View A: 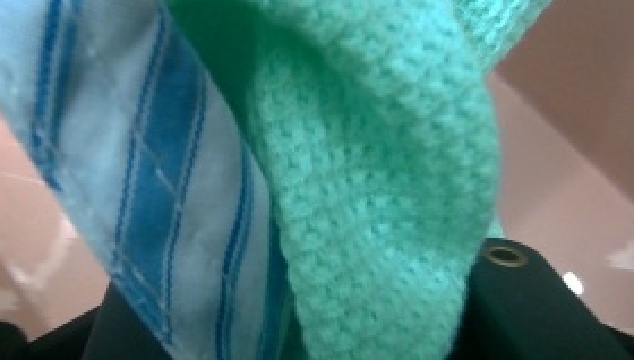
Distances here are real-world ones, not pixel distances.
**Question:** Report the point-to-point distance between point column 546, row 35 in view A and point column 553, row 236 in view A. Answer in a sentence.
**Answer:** It's about 0.063m.

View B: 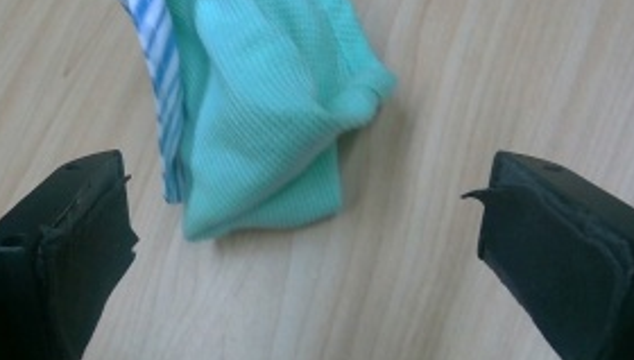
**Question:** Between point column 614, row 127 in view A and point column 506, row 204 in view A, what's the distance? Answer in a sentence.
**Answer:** I get 0.037m.

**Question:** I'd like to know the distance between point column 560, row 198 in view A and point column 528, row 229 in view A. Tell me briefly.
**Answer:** Approximately 0.014m.

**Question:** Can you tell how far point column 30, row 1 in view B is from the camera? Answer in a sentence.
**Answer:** It's roughly 0.306m from the lens.

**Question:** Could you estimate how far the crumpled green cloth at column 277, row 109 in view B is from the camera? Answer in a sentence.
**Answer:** That's 0.169m.

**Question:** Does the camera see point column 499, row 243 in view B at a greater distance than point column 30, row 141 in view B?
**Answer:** No.

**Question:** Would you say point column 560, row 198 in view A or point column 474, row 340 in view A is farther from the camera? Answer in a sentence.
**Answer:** That would be point column 560, row 198 in view A.

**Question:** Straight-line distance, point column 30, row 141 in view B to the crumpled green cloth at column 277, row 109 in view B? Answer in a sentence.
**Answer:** It comes to 0.183m.

